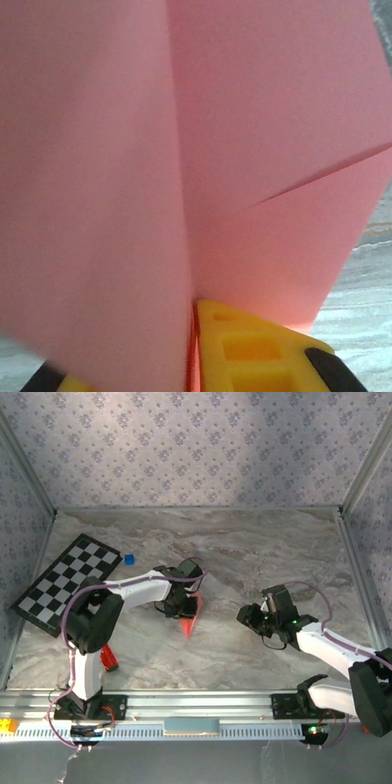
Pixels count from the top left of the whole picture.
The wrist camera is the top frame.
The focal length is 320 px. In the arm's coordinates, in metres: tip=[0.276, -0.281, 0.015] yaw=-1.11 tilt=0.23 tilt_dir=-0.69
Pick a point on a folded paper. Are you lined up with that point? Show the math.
Folded paper: pixel (263, 122)
Spot straight below the gripper: (189, 316)
Offset right in the picture: about 0.018 m
Offset up in the picture: about 0.055 m
Picture right, in the arm's axes = (cos(yaw), sin(yaw)) = (cos(-1.11), sin(-1.11)) = (0.445, -0.896)
Picture up, in the arm's axes = (-sin(yaw), cos(yaw)) = (0.896, 0.445)
Move = offset right * picture right + offset up * picture up = 0.018 * (0.445, -0.896) + 0.055 * (0.896, 0.445) = (0.057, 0.008) m
New position = tip + move = (0.276, -0.281) + (0.057, 0.008) = (0.333, -0.273) m
Length of the move = sqrt(0.057^2 + 0.008^2) = 0.058 m
Lined up (within 0.02 m)? 0.058 >= 0.02, so no
